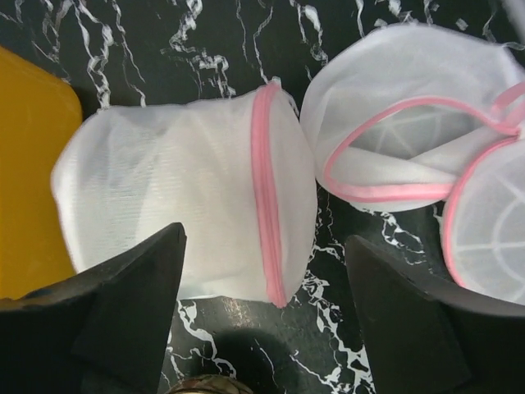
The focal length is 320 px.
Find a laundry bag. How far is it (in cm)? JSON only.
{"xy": [223, 167], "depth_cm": 20.2}
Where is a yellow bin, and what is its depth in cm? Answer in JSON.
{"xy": [41, 112], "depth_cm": 29.3}
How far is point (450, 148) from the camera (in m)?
0.268
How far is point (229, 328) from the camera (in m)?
0.341
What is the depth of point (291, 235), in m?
0.213
